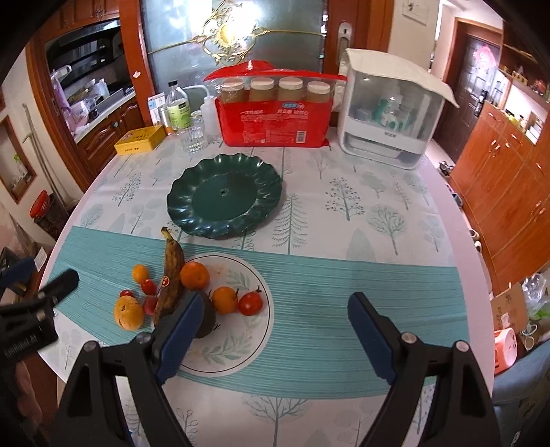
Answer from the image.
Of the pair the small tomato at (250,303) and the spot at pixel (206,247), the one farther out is the spot at pixel (206,247).
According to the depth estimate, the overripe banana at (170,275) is 29.6 cm from the camera.
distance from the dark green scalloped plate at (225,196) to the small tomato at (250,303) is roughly 23.8 cm
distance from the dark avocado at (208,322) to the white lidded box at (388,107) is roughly 59.0 cm
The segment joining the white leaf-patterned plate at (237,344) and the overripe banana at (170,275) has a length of 14.7 cm.
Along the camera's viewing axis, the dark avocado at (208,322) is 25.4 cm out.
